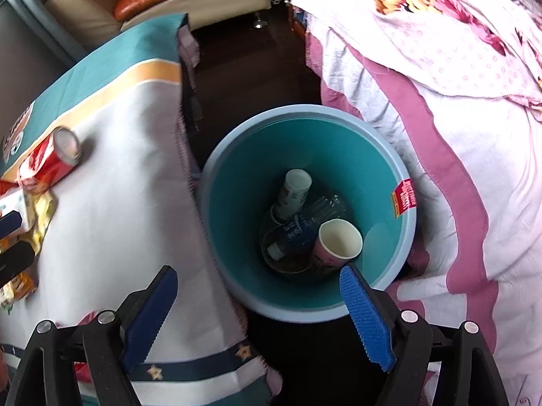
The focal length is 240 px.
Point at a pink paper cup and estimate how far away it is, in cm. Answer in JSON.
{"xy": [336, 246], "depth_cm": 35.6}
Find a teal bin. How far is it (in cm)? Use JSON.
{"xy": [224, 172], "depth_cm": 28.1}
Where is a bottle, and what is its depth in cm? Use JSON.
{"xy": [290, 238], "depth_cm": 40.6}
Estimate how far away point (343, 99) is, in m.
0.430
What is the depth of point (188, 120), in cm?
61.7
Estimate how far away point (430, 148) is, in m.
0.218
